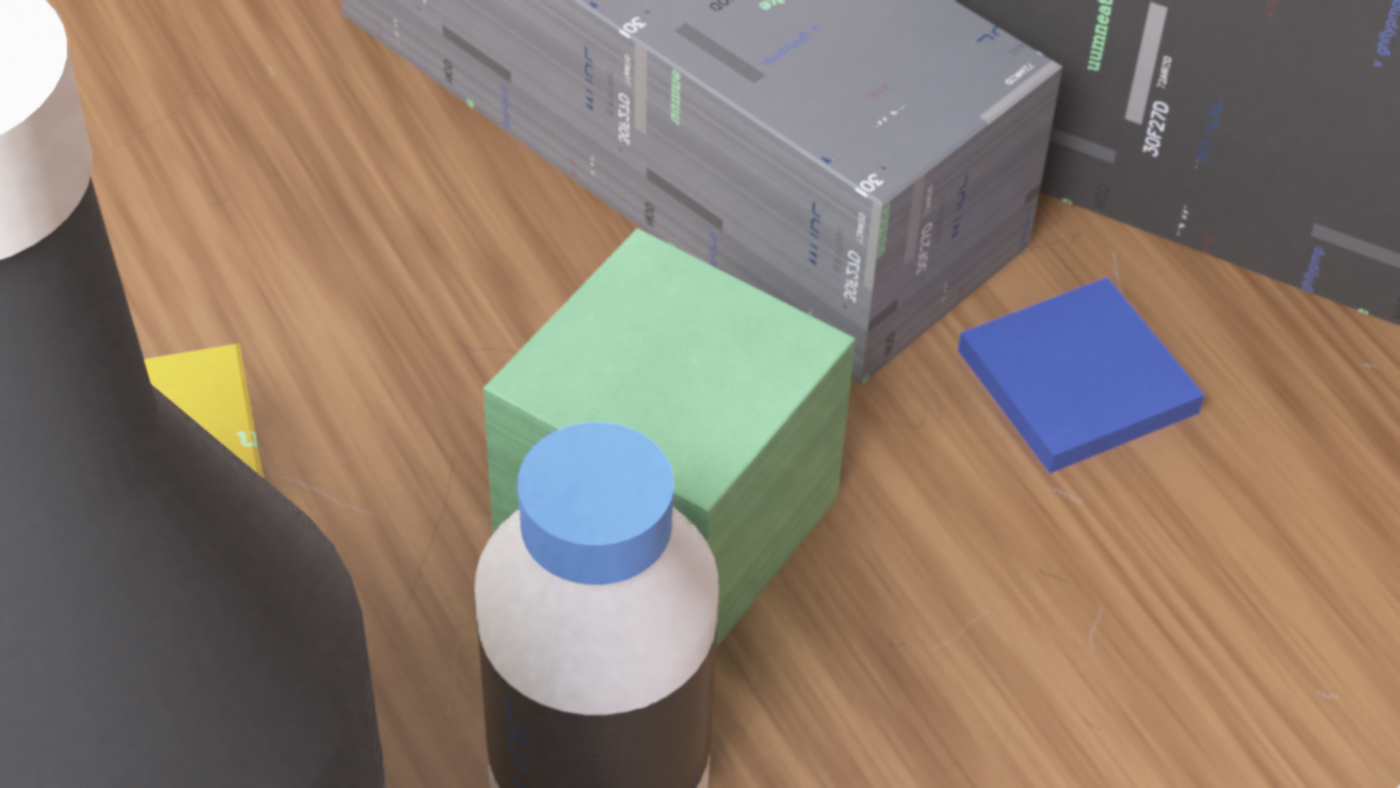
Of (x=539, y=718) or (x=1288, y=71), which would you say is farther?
(x=1288, y=71)

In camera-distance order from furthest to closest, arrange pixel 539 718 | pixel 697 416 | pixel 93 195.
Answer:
pixel 697 416, pixel 539 718, pixel 93 195

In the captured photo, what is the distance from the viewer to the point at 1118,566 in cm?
59.7

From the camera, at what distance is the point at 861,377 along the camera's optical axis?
0.629 m

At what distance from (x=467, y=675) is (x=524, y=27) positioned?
18.0 centimetres

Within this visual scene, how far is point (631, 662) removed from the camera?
1.581 ft

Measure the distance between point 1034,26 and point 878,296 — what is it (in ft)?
0.288

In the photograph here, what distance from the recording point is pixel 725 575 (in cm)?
55.9

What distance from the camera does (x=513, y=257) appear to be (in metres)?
0.658

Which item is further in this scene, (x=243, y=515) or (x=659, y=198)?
(x=659, y=198)

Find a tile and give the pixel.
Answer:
(1079, 374)

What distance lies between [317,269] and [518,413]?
12.8 cm

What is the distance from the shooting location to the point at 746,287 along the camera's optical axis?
1.872 ft

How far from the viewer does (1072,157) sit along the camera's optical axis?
66.3 centimetres

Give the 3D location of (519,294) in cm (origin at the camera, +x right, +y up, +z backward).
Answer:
(-4.8, 2.6, -64.9)

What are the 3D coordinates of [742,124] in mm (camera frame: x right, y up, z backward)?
(10, 66, -603)

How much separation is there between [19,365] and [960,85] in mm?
364

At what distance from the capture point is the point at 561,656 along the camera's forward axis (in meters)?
0.481
